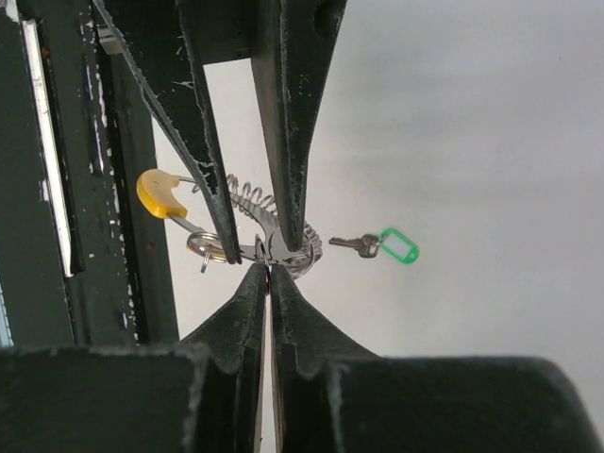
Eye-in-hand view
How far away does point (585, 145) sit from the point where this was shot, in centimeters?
44.8cm
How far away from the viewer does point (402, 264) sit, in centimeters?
43.3cm
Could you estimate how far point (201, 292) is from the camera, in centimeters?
40.0cm
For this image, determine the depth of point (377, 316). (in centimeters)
43.7cm
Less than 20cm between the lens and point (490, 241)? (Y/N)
N
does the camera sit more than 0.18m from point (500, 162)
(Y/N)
Y
